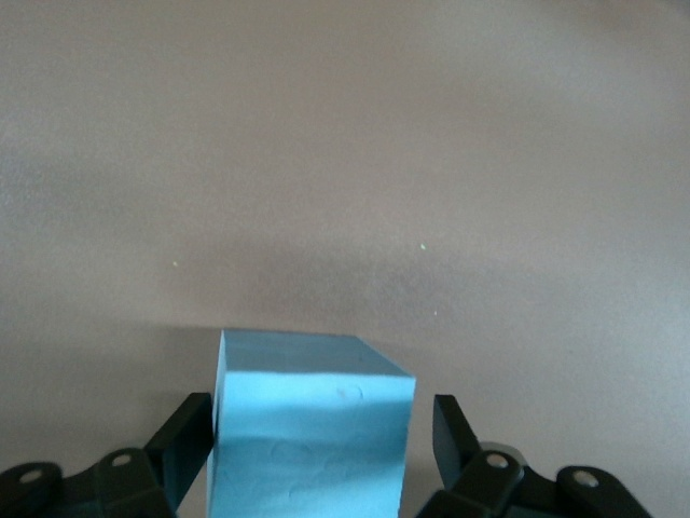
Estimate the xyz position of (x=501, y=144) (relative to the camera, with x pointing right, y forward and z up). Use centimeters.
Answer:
(7.8, 21.2, 6.1)

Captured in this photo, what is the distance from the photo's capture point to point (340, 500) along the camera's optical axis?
0.429ft

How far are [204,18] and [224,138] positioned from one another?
4.8 cm

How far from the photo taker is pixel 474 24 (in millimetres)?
203

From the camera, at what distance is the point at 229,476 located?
12.0cm

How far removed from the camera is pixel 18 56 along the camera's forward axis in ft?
0.487

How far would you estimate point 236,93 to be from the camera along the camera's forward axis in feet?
0.563

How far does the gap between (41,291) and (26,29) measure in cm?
9.4

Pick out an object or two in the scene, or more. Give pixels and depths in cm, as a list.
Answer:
- blue foam cube [314, 433]: 12.7 cm

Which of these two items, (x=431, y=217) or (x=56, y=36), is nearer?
(x=56, y=36)

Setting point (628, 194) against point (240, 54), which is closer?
point (240, 54)

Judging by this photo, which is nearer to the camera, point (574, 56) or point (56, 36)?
point (56, 36)

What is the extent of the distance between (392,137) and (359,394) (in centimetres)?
11.9

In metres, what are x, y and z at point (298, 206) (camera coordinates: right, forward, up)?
(-0.022, 0.182, 0.025)

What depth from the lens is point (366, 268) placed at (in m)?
0.193

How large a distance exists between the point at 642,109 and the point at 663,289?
4.26 inches

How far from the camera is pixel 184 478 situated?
129mm

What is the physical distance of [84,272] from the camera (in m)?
0.158
